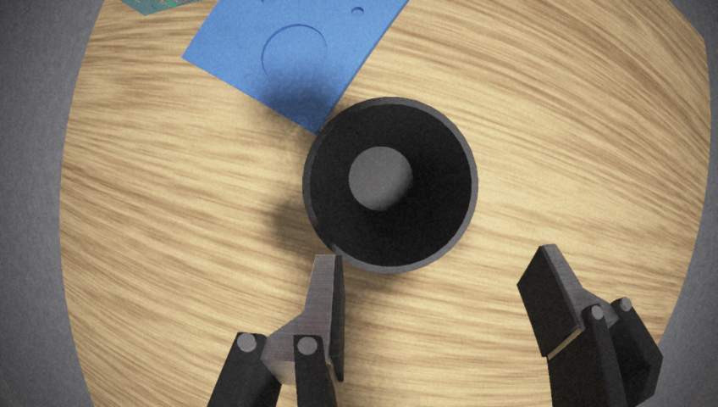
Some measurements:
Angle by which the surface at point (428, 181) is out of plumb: 7 degrees
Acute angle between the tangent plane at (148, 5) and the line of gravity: 0 degrees
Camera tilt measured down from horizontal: 83 degrees
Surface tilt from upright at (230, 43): 90 degrees
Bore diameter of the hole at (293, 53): 5 cm
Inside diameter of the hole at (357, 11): 1 cm
